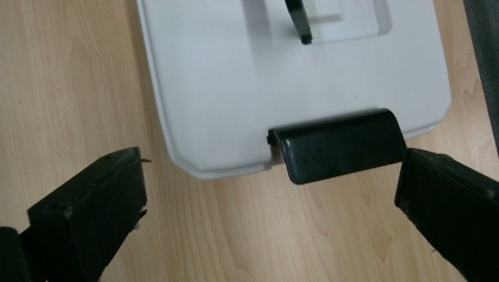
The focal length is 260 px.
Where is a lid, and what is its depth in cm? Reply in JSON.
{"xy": [247, 88], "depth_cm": 13.8}
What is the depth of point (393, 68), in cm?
15.1
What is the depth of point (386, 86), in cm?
14.9
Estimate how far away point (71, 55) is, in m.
0.27
